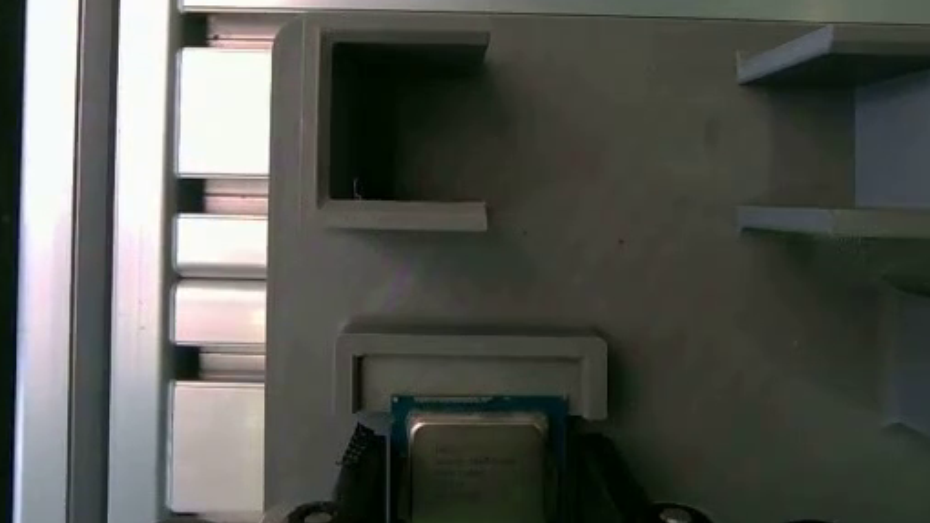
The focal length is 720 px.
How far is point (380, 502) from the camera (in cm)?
13.8
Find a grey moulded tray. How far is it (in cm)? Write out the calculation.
Pixel: (927, 93)
Opposite edges: (874, 28), (874, 235)
Size in the image = 235 − 28 = 207 px
Real size ≈ 3.7 cm
Distance from the camera = focal length × real size ÷ size in the image = 720 × 3.7 ÷ 207 = 12.9 cm
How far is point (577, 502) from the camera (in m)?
0.14
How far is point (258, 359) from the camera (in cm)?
17.3
